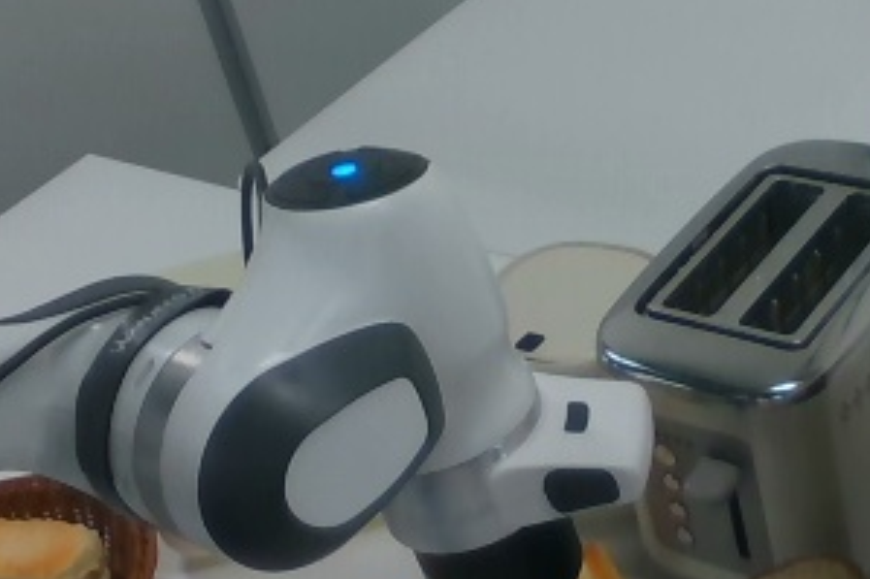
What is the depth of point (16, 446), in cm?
72.7
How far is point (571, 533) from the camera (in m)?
0.821
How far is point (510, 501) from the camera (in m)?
0.765
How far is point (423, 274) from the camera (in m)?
0.713
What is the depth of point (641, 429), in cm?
77.9
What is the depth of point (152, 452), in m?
0.686
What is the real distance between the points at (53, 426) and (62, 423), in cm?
0.5
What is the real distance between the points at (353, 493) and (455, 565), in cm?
11.8
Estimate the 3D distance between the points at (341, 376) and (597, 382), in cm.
16.2
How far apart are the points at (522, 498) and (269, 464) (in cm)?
14.1
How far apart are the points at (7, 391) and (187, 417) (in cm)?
9.3
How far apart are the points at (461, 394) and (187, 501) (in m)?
0.128
